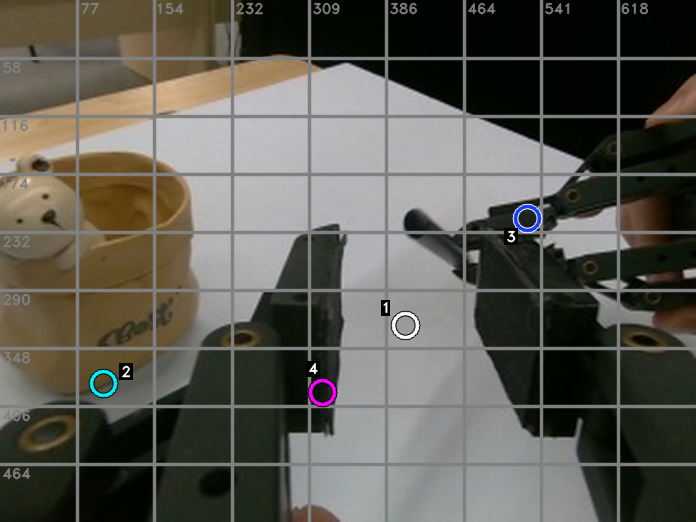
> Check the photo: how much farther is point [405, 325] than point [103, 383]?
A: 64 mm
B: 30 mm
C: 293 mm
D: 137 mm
A
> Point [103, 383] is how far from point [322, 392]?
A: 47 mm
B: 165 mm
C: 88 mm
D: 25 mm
B
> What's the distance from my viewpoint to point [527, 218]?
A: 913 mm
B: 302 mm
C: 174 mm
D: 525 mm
C
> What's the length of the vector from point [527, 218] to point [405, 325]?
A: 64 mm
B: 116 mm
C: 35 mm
B
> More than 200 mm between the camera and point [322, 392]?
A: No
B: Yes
A
